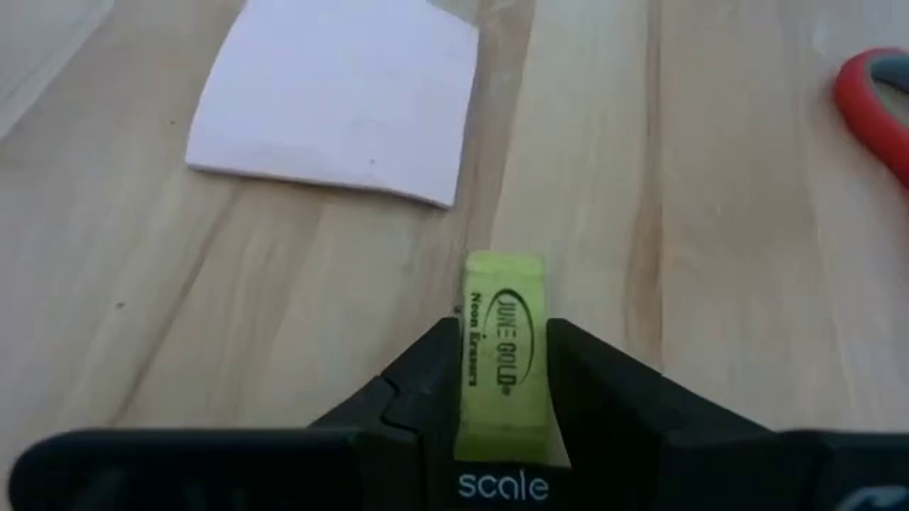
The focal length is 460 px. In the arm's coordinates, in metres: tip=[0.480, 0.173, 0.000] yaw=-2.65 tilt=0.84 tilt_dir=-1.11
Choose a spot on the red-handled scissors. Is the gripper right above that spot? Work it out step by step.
Red-handled scissors: at (878, 66)
Going straight down, the gripper lands at: (500, 335)
Offset right in the picture ≈ 0.134 m
Offset up in the picture ≈ 0.098 m
Picture right, in the arm's axes = (cos(yaw), sin(yaw)) = (cos(-2.65), sin(-2.65)) = (-0.882, -0.472)
Picture up, in the arm's axes = (-sin(yaw), cos(yaw)) = (0.472, -0.882)
Move = offset right × picture right + offset up × picture up = 0.134 × (-0.882, -0.472) + 0.098 × (0.472, -0.882) = (-0.072, -0.150) m
New position = tip + move = (0.480, 0.173) + (-0.072, -0.150) = (0.408, 0.023) m
Length of the move = √((-0.072)² + (-0.150)²) = 0.166 m
Lined up (within 0.02 m)? 0.166 ≥ 0.02, so no
